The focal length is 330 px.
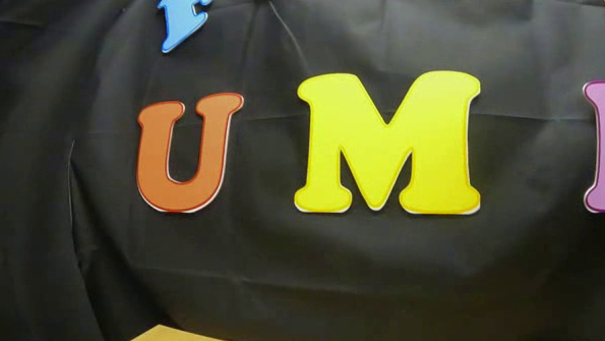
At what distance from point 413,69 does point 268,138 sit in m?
0.315

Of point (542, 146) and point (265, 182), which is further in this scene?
point (265, 182)

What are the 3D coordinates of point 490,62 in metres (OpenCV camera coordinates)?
(0.334, -0.252, 0.521)

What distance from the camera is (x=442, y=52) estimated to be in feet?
1.805

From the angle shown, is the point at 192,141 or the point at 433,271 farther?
the point at 192,141

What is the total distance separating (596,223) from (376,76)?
0.545 metres

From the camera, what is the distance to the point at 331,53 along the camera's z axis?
2.037ft

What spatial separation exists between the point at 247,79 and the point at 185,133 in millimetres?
193

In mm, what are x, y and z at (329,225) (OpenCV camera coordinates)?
(49, 114, 591)

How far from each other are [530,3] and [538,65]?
0.628 feet

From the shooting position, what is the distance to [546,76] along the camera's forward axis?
483 mm

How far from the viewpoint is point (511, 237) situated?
0.483m

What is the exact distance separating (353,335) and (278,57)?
26.03 inches

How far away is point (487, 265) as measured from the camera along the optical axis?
49.3 cm

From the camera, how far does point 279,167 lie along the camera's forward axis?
2.111 feet

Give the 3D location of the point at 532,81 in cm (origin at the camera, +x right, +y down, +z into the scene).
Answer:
(41.4, -21.6, 49.2)

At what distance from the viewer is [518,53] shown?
1.658ft

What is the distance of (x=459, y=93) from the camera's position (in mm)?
535

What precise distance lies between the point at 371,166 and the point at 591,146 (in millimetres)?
436

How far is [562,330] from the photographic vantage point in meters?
0.423
